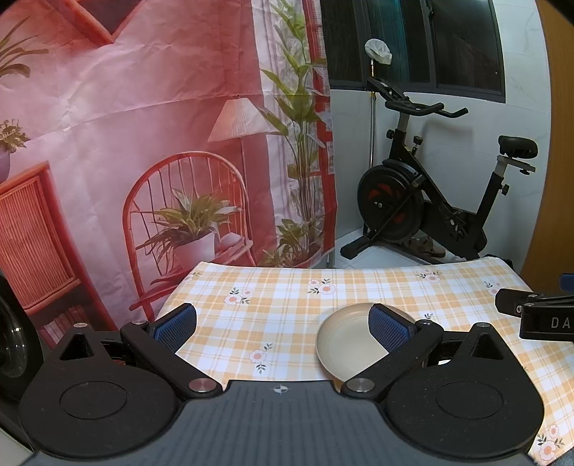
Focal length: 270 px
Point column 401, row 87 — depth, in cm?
Its depth is about 144.5 cm.
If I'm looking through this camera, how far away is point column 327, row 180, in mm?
Maybe 1133 mm.
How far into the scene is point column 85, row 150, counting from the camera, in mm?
It's 453 mm away.
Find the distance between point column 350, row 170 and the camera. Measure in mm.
Around 1646 mm.
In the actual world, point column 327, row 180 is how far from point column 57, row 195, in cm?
About 100.0 cm apart.
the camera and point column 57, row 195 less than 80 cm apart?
yes
